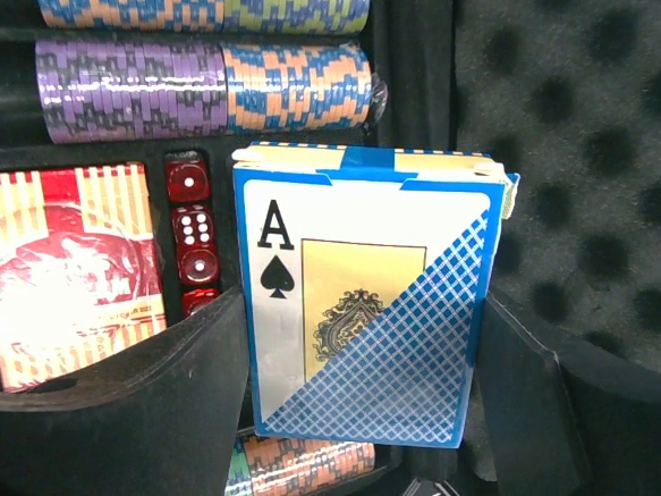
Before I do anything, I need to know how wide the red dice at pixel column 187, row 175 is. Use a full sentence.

Width-wise, the red dice at pixel column 187, row 175 comes in at 18 mm.

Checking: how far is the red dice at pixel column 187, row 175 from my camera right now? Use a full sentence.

The red dice at pixel column 187, row 175 has a depth from the camera of 225 mm.

